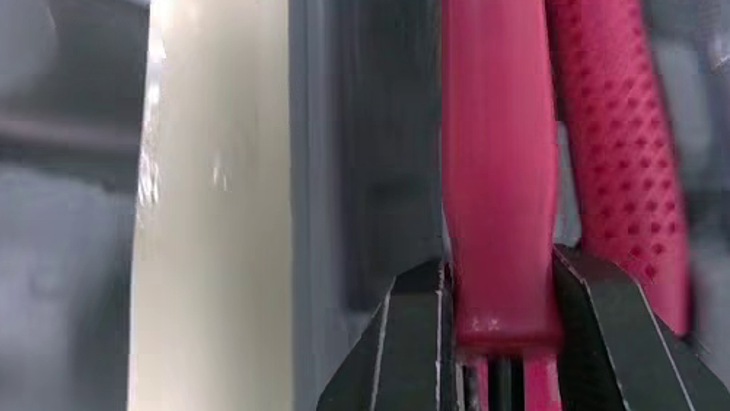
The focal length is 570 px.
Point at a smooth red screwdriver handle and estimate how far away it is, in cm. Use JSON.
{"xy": [497, 178], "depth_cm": 9.1}
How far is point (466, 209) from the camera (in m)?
0.091
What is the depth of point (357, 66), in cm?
13.0
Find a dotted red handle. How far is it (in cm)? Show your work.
Position in the image: (615, 152)
Edge pixels: (566, 132), (666, 116)
Size in pixels = √((666 - 566)² + (132 - 116)²) = 101 px
Real size ≈ 2.2 cm
Distance = focal length × real size / size in pixels = 570 × 2.2 / 101 = 12.4 cm
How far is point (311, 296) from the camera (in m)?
0.116
